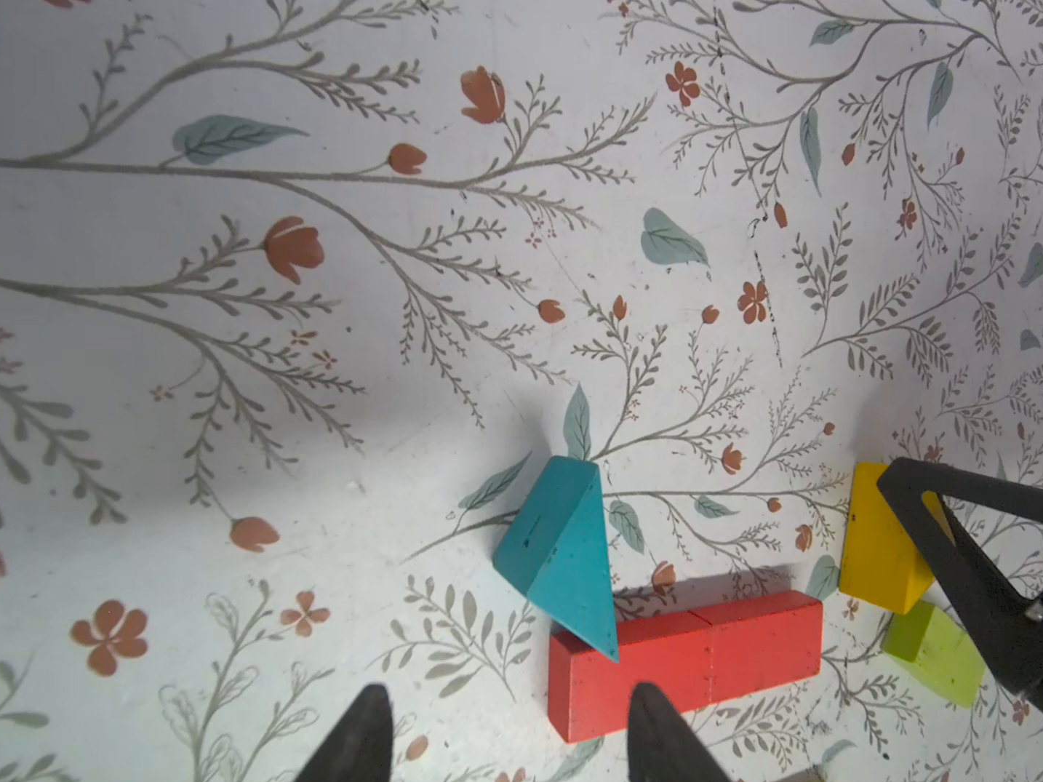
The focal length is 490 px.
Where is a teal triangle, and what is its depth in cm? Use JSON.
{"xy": [559, 550], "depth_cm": 13.8}
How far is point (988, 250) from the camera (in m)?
0.26
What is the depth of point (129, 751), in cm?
12.7
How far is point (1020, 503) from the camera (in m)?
0.18
